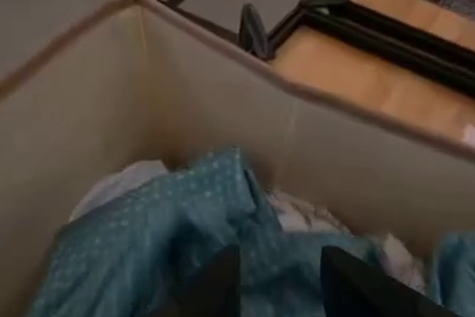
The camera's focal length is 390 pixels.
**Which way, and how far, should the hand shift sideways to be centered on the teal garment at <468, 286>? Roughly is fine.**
Right by 100 millimetres.

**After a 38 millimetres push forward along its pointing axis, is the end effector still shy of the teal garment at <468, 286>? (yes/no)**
Yes.

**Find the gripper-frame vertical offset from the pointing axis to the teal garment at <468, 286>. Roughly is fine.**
Down by 53 millimetres.

